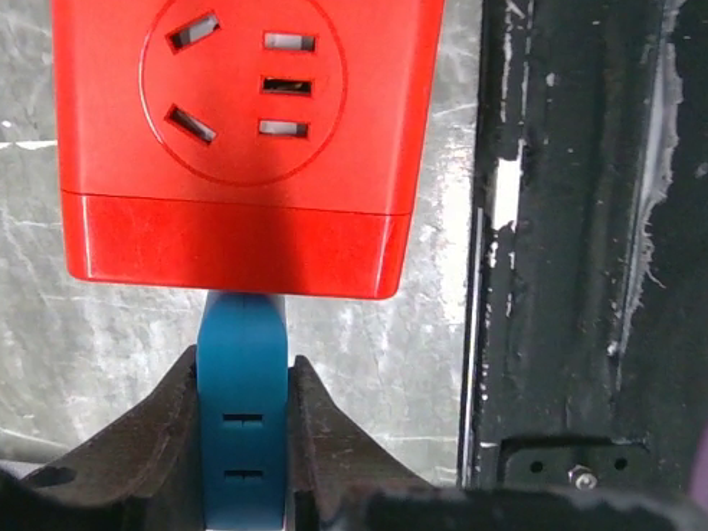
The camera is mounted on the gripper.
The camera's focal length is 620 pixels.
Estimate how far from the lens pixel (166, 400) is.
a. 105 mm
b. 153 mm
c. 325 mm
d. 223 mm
a
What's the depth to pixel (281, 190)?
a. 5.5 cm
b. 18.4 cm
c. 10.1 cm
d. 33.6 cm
c
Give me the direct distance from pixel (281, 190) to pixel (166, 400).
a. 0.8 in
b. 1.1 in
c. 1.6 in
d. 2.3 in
c
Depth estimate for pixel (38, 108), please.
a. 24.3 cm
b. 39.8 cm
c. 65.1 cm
a
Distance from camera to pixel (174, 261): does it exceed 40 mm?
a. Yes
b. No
a
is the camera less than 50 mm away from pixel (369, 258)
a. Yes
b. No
b
